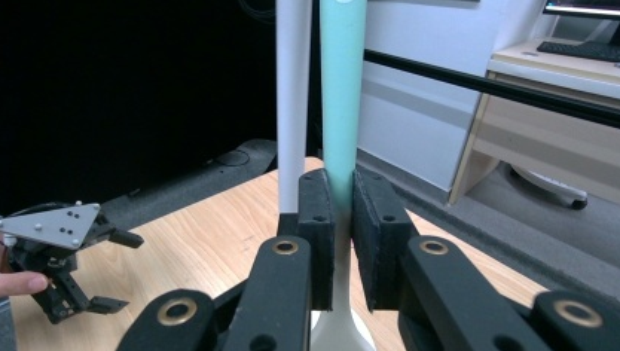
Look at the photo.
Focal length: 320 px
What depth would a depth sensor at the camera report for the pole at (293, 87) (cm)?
18.7 cm
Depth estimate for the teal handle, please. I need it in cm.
8.4 cm
